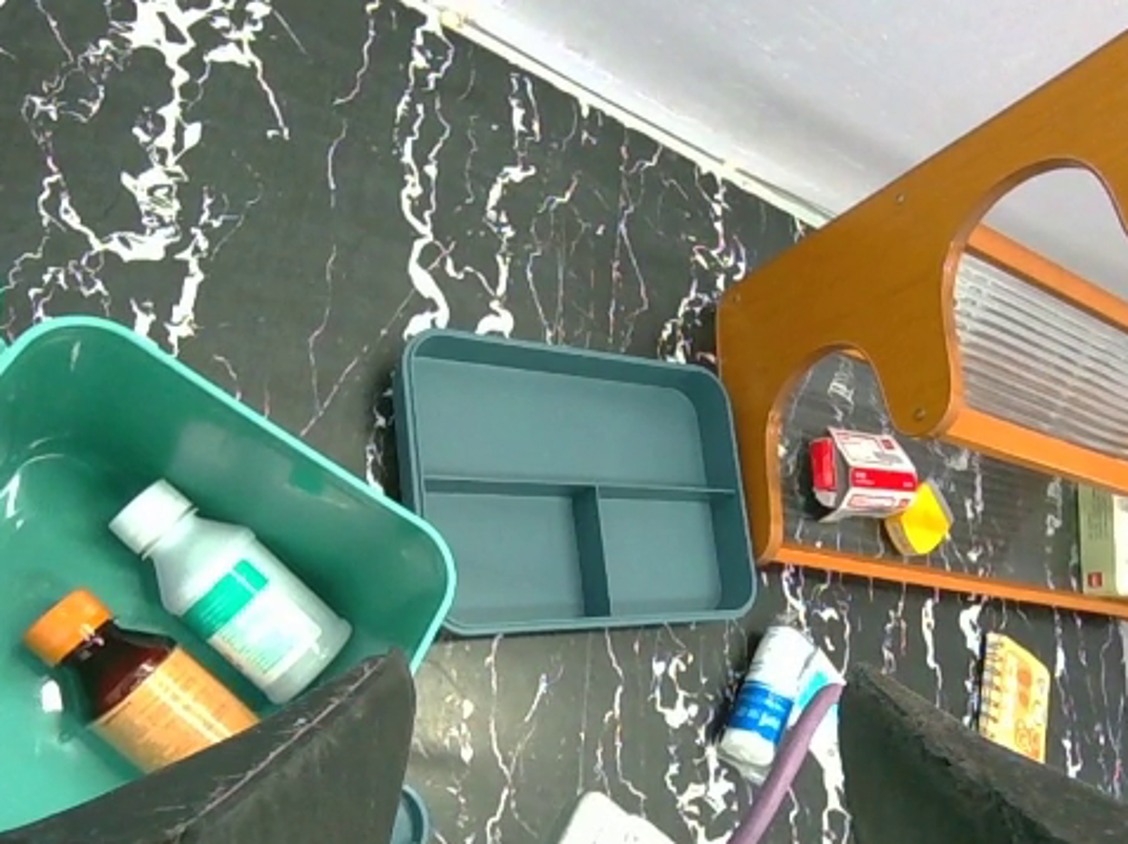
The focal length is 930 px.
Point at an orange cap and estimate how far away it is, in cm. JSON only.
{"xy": [67, 625], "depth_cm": 33.7}
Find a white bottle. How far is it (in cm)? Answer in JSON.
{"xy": [225, 582], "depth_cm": 36.5}
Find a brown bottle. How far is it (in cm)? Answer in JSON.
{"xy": [145, 696], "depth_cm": 34.0}
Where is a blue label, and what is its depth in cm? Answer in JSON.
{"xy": [760, 712], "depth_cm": 54.7}
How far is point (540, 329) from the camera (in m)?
0.54
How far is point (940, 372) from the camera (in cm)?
46.9
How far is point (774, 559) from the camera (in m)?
0.58
